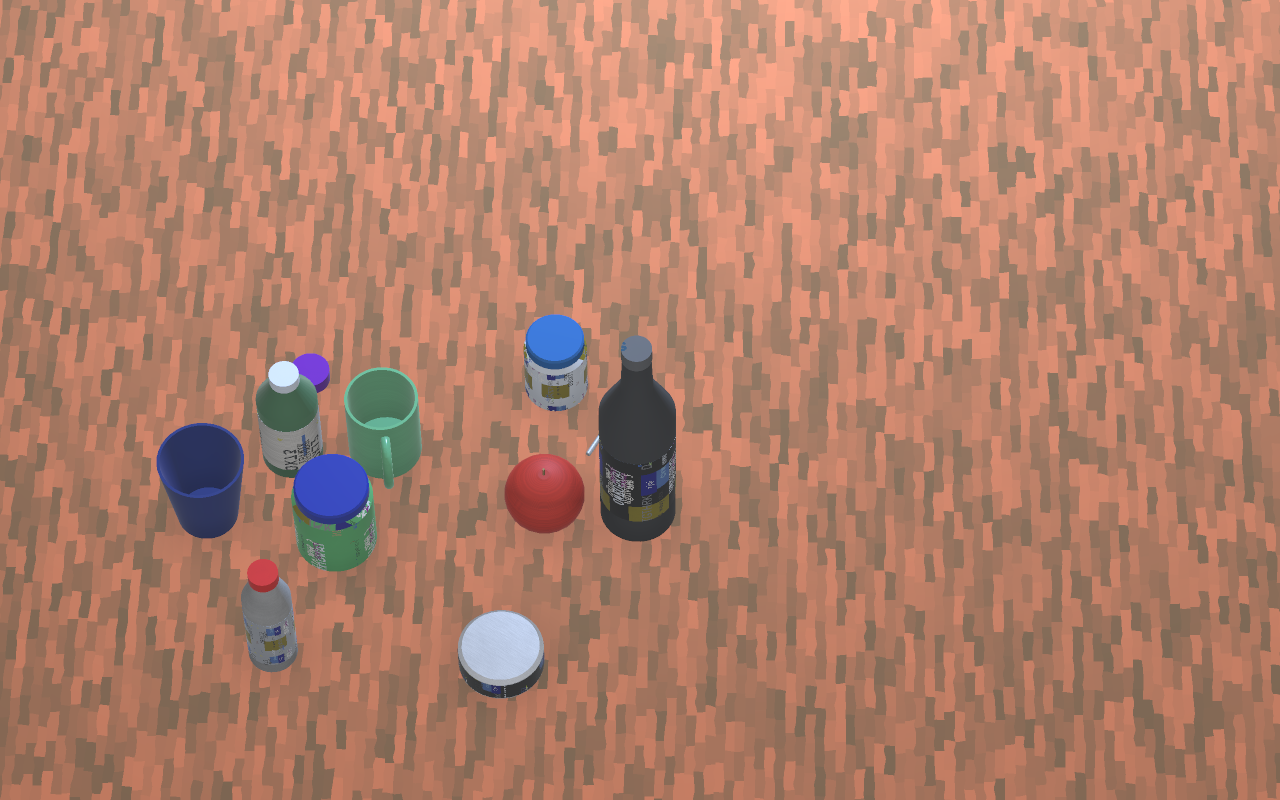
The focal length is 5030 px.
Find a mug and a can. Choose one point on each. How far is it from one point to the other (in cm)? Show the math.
Mug: pixel (383, 423), depth: about 512.9 cm
Can: pixel (501, 654), depth: about 495.1 cm
Difference across the image: about 25.9 cm
Depth difference = 512.9 - 495.1 = 17.8 cm
Straight-line distance = sqrt(difference across the image^2 + depth difference^2) = sqrt(25.9^2 + 17.8^2) = 31.4 cm
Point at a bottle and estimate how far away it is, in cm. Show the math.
Pixel: (268, 618)
Opposite edges: (244, 618), (292, 612)
Apparent span = sqrt((292 - 244)^2 + (618 - 612)^2) = 48 px
Physical span: about 4.7 cm
Depth = focal length * physical span / apparent span = 5030 * 4.7 / 48 = 492.5 cm
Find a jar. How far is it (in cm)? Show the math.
Pixel: (333, 513)
Opposite edges: (327, 454), (340, 570)
Apparent span = sqrt((340 - 327)^2 + (570 - 454)^2) = 117 px
Physical span: about 12.2 cm
Depth = focal length * physical span / apparent span = 5030 * 12.2 / 117 = 524.5 cm
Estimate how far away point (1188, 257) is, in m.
5.24
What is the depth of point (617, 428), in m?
4.90
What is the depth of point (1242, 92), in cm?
534.9
